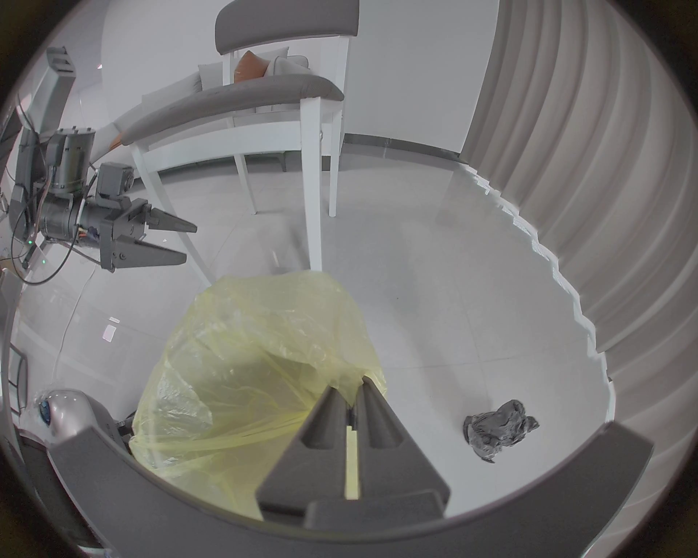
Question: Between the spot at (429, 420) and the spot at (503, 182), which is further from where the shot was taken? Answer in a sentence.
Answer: Of the two, the spot at (503, 182) and the spot at (429, 420), the farther is the spot at (503, 182).

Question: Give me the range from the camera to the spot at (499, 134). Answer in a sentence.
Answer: Seen from the camera, the spot at (499, 134) lies at a depth of 95.1 cm.

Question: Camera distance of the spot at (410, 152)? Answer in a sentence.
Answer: The camera sees the spot at (410, 152) at a depth of 152.0 cm.

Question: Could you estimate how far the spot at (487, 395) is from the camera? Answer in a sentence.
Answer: The range from the camera to the spot at (487, 395) is 35.0 cm.

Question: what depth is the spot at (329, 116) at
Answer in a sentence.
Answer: The depth of the spot at (329, 116) is 44.3 cm.

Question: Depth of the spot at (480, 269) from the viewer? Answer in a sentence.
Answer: The camera sees the spot at (480, 269) at a depth of 61.6 cm.

